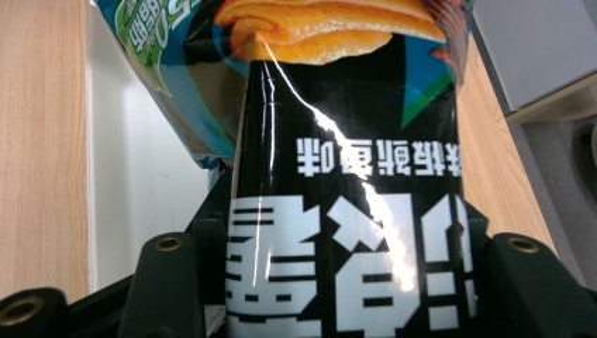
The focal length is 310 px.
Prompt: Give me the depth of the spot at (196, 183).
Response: 24.9 cm

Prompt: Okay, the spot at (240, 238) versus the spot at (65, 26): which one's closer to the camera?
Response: the spot at (240, 238)

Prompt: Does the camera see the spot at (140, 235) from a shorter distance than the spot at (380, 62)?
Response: no

